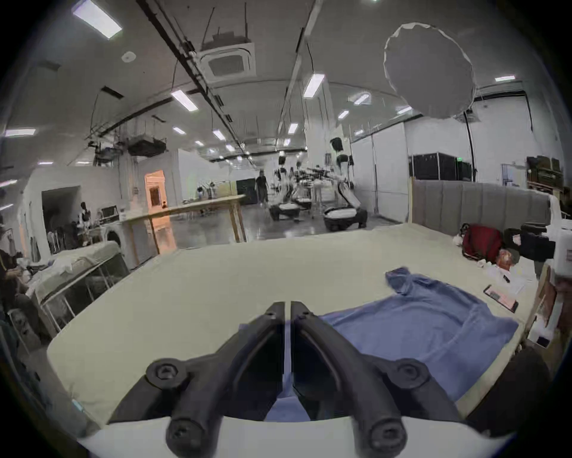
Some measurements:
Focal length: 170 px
Question: If I'm looking through this camera, how far away is pixel 401,331?
[A] 0.18 m
[B] 0.11 m
[C] 0.29 m
[D] 0.46 m
Answer: C

Question: Work out how far pixel 322,145 is from the camera's viewpoint.
[A] 1.53 m
[B] 2.35 m
[C] 5.53 m
[D] 3.60 m
Answer: C

Question: distance camera pixel 187,195
[A] 11.72 m
[B] 6.42 m
Answer: B

